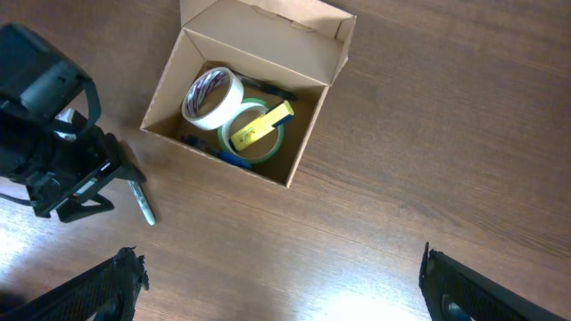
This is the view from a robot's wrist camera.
Please provide the x, y, z coordinates, in inches, of the pale tape roll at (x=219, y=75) in a frame centered at the closed fingertips of the gripper and aligned with the camera (x right, y down, z forward).

(-3.6, -6.2, 12.8)

